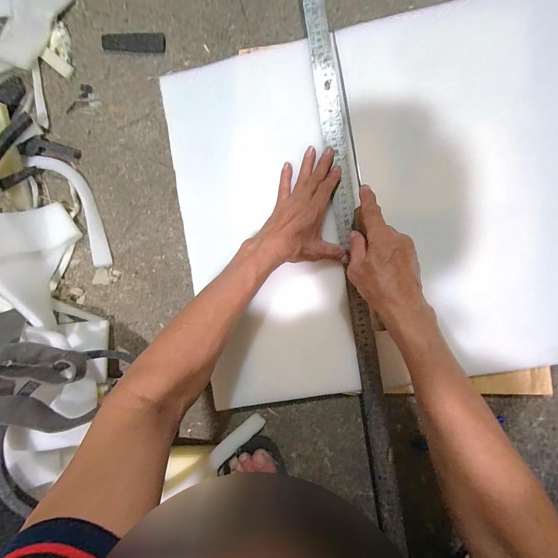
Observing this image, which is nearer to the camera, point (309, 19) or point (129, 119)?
point (309, 19)

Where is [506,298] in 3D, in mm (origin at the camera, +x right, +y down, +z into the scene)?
(326, 28, 407)

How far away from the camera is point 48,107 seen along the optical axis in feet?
1.548

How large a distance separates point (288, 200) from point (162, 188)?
0.219 metres

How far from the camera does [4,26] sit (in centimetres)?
46.7

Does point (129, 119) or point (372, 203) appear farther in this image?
point (129, 119)

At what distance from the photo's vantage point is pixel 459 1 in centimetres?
39.2

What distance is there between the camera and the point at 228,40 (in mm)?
443

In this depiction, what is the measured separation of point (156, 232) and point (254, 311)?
0.208 metres

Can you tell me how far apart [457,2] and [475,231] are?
31.7 cm

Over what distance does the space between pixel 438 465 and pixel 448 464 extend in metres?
0.017

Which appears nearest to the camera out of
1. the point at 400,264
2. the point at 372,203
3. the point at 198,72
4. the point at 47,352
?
the point at 400,264

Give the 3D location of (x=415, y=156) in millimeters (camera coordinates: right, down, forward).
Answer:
(194, -173, 404)

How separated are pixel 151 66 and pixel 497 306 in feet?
2.114

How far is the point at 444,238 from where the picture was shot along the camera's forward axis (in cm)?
40.9

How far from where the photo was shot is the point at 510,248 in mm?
401

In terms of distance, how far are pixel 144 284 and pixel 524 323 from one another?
22.83 inches

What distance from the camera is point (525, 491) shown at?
8.77 inches

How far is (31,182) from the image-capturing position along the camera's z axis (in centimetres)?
46.6

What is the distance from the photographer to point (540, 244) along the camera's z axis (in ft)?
1.314

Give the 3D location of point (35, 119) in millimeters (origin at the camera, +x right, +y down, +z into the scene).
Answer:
(-397, -260, 463)

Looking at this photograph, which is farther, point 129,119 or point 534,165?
point 129,119

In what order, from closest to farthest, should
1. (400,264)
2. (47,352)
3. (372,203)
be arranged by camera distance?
(400,264), (372,203), (47,352)
